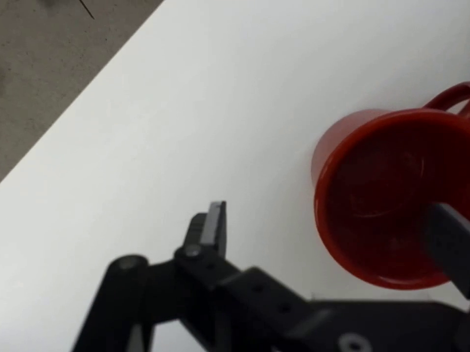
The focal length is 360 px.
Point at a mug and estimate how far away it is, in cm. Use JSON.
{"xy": [399, 160], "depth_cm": 24.3}
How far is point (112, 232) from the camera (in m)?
0.275
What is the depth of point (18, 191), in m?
0.271
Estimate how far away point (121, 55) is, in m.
0.240
